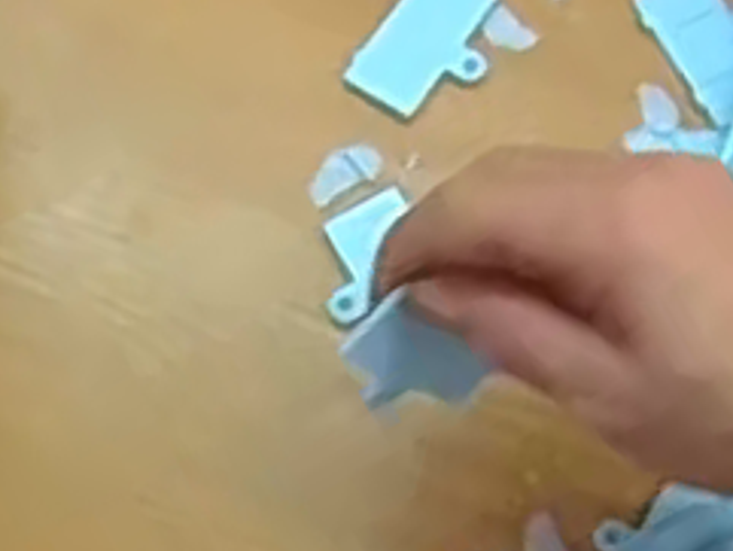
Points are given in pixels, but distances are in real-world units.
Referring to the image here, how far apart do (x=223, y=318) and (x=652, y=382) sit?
197 millimetres

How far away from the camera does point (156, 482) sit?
536mm

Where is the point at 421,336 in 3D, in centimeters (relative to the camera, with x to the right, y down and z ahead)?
(1.3, 1.5, 43.6)

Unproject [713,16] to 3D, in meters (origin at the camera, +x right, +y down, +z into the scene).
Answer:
(0.110, -0.082, 0.576)

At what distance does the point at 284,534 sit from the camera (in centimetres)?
52.8

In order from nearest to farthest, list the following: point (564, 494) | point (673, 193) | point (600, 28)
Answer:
point (673, 193) → point (564, 494) → point (600, 28)

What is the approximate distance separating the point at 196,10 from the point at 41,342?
0.386 feet

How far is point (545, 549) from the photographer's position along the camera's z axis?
1.695 feet

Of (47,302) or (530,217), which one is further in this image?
(47,302)

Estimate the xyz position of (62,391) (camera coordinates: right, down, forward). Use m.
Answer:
(-0.090, 0.034, 0.549)

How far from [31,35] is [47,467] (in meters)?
0.14

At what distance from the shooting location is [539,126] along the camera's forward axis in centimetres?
56.4

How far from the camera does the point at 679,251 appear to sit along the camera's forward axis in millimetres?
389

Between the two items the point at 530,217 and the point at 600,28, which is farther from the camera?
the point at 600,28

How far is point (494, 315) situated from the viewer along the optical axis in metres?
0.41

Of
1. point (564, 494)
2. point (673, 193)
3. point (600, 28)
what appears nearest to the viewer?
point (673, 193)

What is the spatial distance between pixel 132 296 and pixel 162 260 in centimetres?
1.5

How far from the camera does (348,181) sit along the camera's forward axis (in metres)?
0.56

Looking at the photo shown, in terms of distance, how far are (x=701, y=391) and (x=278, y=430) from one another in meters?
0.18

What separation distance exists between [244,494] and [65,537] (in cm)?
5.2

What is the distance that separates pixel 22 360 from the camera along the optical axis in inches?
21.80

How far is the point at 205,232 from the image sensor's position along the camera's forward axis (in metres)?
0.57
